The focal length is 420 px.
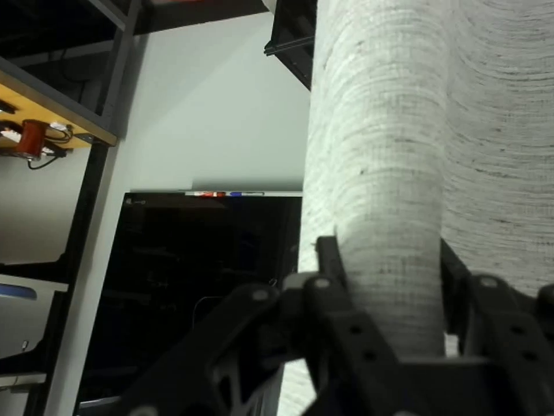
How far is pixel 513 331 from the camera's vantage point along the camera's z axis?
94 millimetres

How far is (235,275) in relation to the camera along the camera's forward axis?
1.53 m

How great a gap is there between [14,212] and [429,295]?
2.38m

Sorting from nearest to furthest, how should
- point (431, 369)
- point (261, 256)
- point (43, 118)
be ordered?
point (431, 369) < point (261, 256) < point (43, 118)

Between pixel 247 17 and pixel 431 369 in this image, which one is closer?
pixel 431 369

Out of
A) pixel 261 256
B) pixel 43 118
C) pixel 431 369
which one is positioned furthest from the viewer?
pixel 43 118

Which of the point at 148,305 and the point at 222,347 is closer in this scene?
the point at 222,347

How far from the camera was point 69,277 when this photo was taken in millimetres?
1836

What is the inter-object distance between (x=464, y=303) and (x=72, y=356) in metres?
1.96

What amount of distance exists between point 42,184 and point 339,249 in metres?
2.25

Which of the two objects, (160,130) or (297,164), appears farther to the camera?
(160,130)

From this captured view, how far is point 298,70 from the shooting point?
55.91 inches

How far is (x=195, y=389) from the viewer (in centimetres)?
8.7

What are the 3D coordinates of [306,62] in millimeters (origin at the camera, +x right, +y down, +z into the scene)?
(99, -479, 1394)

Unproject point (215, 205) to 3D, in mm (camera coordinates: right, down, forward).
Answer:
(-236, -10, 1654)

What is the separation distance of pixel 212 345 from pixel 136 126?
2043 millimetres

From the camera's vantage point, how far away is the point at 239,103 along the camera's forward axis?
70.17 inches

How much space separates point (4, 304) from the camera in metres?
1.93

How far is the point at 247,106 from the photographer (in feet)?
5.78

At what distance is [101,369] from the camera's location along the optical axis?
65.75 inches

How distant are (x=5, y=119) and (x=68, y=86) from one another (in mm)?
382

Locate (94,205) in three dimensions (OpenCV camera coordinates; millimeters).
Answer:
(-817, -9, 1946)

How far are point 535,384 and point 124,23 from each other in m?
2.33
